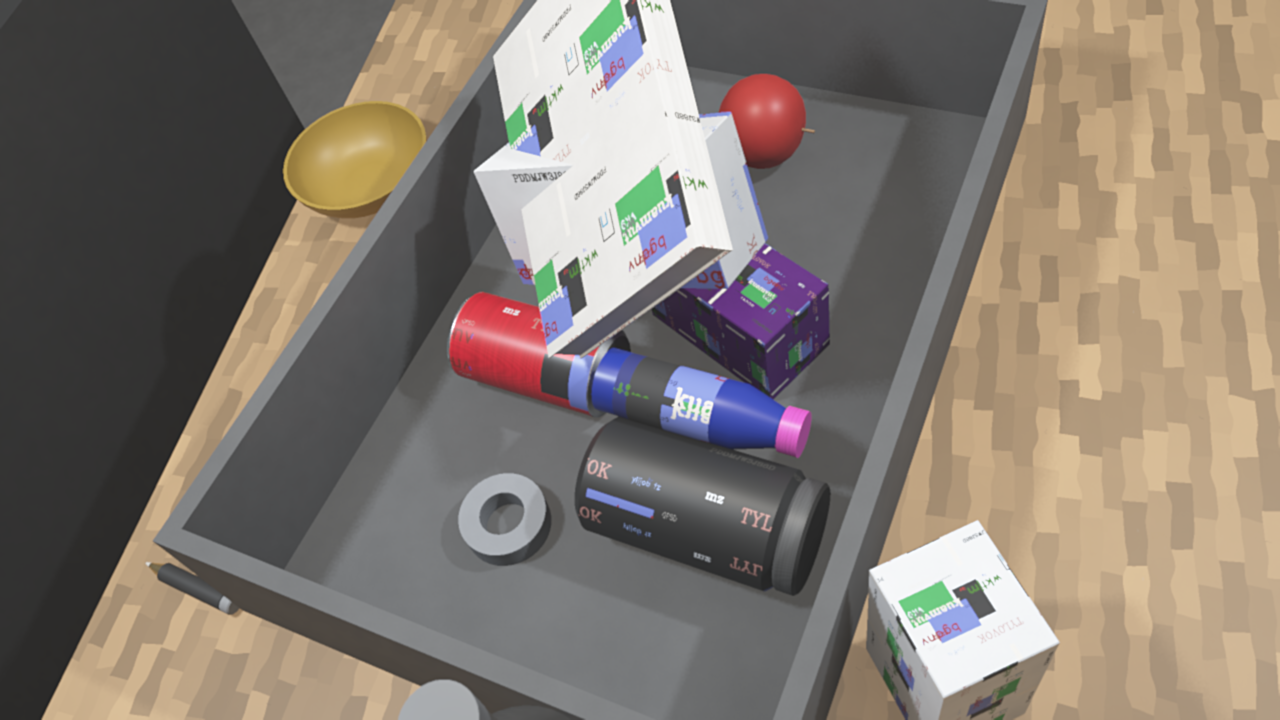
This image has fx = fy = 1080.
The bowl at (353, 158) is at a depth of ninety-eight centimetres.
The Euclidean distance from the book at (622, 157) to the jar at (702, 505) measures twenty-two centimetres.
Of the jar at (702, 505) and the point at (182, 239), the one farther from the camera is the point at (182, 239).
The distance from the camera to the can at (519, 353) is seventy-six centimetres.
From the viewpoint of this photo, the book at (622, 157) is sixty-five centimetres away.
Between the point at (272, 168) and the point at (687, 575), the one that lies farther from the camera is the point at (272, 168).
